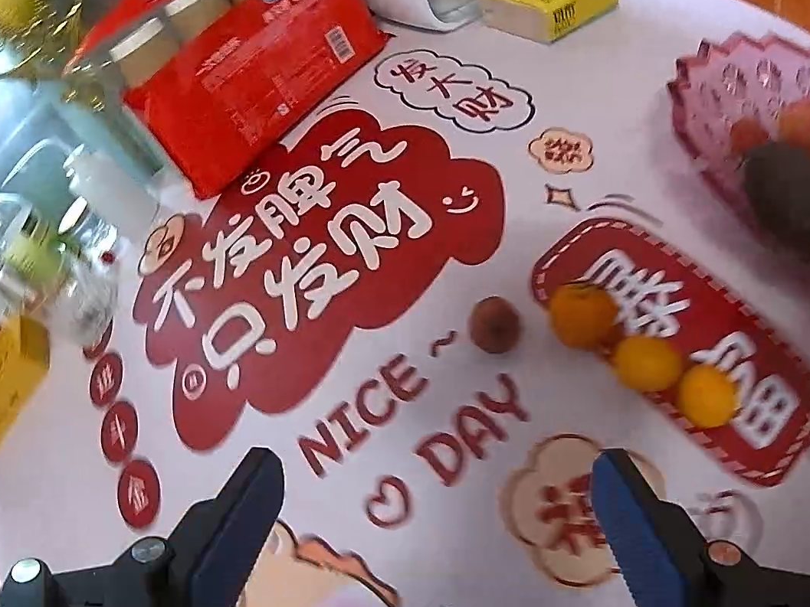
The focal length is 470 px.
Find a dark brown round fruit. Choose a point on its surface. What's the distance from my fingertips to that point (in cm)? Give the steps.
Where the fingertips would meet: at (430, 455), depth: about 13.1 cm
Dark brown round fruit: at (495, 326), depth: about 28.8 cm
Ahead = object depth - fingertip depth = 28.8 - 13.1 = 15.7 cm
Right of the fingertips: about 4.0 cm
Down from the fingertips: about -3.9 cm
Distance = sqrt(ahead^2 + right^2 + down^2) = sqrt(15.7^2 + 4.0^2 + (-3.9)^2) = 16.7 cm
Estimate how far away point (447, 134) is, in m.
0.388
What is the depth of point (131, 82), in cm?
31.6
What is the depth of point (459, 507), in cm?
25.0
